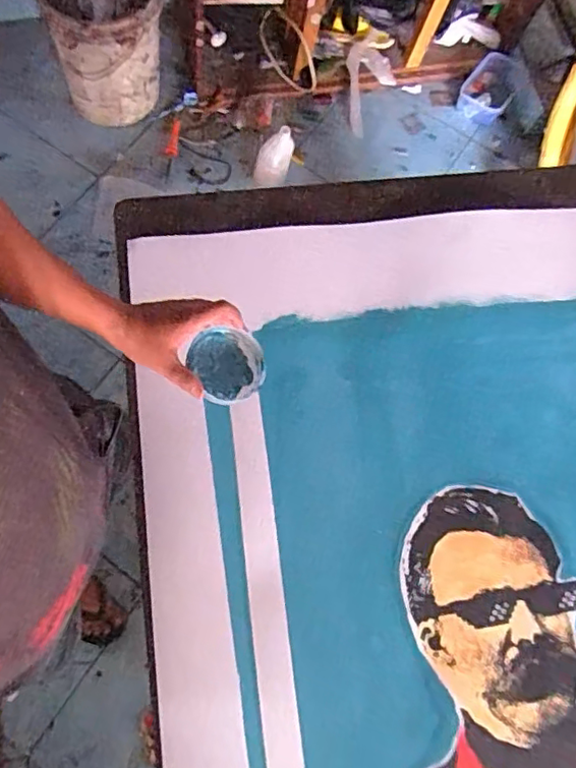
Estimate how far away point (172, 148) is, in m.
1.717
